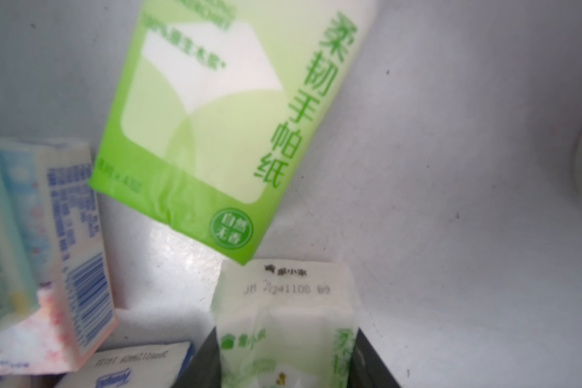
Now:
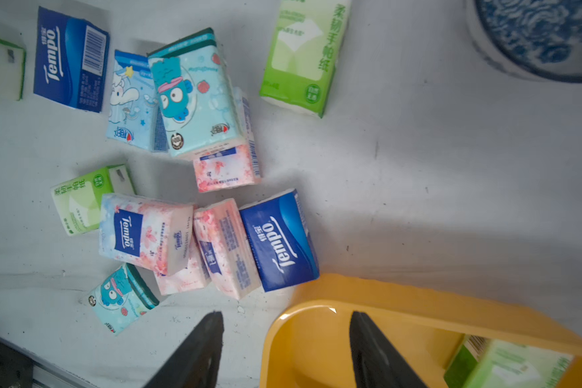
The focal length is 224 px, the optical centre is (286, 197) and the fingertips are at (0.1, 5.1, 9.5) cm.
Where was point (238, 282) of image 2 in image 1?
out of view
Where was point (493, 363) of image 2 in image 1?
out of view
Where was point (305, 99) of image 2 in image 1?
[211, 235]
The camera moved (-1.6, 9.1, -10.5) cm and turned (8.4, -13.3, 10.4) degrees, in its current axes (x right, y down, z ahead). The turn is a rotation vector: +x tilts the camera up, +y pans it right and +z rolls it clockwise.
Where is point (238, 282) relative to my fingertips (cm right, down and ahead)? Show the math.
In image 1: out of view, so can't triangulate
Estimated depth ≈ 18.2 cm
Right of the camera ≈ -3.9 cm
Down from the camera ≈ 6.5 cm
From the fingertips = (right, down, depth) − fingertips = (-3.9, 6.5, 18.2) − (0.1, 5.1, 9.5) = (-4.0, 1.4, 8.7) cm
Would closing now pinch that exact spot? no
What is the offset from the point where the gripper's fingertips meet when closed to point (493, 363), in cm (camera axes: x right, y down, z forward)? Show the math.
In image 1: out of view, so can't triangulate
Estimated depth ≈ 16.3 cm
Right of the camera ≈ 15.2 cm
Down from the camera ≈ 11.3 cm
From the fingertips = (right, down, depth) − fingertips = (15.2, 11.3, 16.3) − (0.1, 5.1, 9.5) = (15.1, 6.2, 6.8) cm
Would closing now pinch that exact spot? no
